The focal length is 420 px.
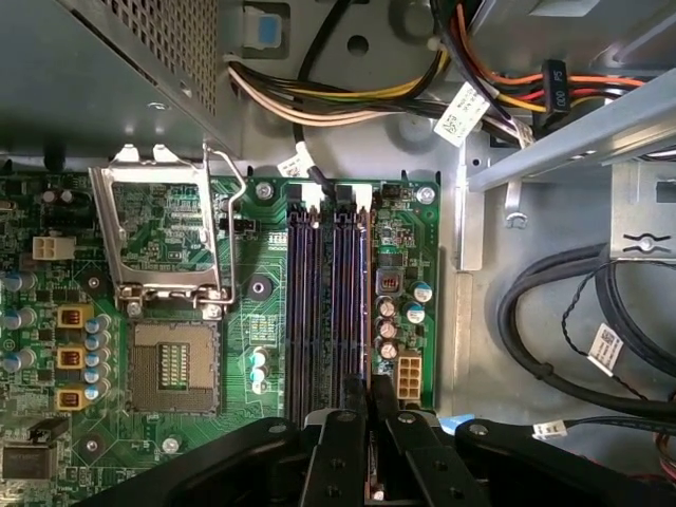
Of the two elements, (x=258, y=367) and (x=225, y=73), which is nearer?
(x=225, y=73)

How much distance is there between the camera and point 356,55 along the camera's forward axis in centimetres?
19.5

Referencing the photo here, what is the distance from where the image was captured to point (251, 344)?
0.19 m

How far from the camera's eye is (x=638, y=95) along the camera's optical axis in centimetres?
8.0

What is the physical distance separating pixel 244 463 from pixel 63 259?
0.465 ft

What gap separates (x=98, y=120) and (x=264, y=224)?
0.244 feet

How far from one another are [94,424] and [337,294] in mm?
126

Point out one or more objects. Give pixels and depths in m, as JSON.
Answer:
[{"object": "open processor socket", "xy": [174, 364], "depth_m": 0.187}, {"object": "green motherboard", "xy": [160, 265], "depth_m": 0.185}]

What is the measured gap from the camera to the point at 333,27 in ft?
0.64

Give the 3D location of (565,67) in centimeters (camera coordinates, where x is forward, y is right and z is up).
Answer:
(16.4, 9.0, 7.6)

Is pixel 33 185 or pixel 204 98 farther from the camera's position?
pixel 33 185

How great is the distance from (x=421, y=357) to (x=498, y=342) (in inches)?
1.68

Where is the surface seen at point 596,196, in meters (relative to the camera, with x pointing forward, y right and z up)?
(0.196, 0.122, 0.029)

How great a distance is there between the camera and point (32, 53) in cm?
8.7

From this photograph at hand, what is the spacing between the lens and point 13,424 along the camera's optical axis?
0.618 feet

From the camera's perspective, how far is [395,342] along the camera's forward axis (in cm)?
18.1

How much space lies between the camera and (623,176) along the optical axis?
0.475ft

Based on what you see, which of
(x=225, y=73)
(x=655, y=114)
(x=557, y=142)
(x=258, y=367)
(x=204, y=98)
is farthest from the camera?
(x=258, y=367)
